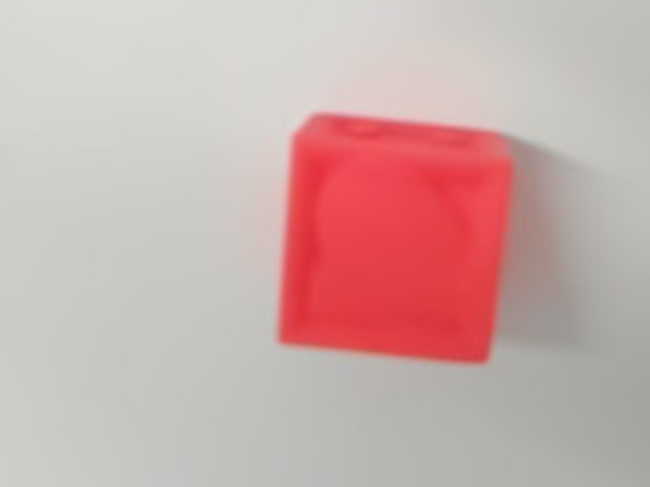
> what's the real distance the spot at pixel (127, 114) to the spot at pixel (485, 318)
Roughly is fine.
12cm
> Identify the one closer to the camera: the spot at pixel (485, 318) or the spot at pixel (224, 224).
The spot at pixel (485, 318)
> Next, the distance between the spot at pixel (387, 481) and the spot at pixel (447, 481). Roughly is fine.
2cm
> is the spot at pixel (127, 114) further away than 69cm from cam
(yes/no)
No
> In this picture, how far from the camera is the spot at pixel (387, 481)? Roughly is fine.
34cm
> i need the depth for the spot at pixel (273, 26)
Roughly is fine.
31cm
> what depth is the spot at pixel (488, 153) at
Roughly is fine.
27cm
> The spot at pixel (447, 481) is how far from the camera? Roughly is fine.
33cm
